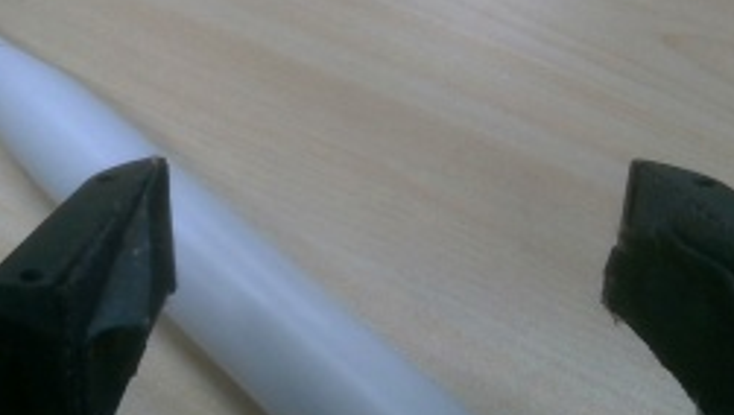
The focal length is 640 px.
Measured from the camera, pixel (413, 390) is 0.128 metres away.
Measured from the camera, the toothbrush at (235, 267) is 0.136 metres away.
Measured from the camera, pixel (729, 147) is 0.185 metres away.
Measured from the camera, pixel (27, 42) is 0.182 metres away.
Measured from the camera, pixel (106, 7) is 0.190 metres away.
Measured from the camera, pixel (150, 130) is 0.172 metres away.
